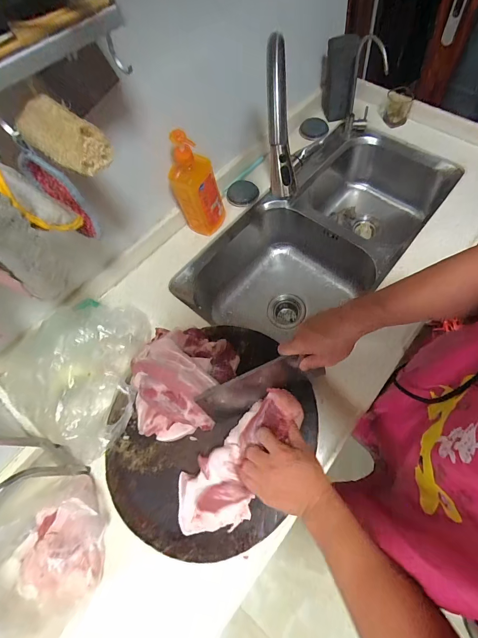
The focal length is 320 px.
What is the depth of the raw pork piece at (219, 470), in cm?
49.7
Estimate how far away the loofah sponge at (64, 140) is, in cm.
36.4
